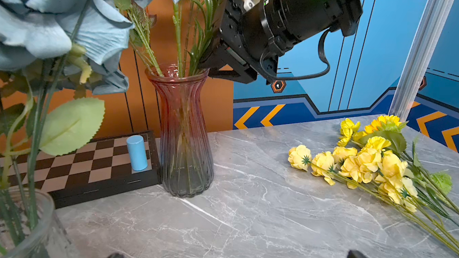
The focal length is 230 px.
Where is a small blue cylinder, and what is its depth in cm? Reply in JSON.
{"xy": [136, 140], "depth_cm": 41.6}
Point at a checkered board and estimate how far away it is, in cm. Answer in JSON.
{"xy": [88, 174], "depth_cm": 42.2}
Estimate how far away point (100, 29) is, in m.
0.16
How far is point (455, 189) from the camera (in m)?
0.47
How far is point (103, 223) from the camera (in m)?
0.38
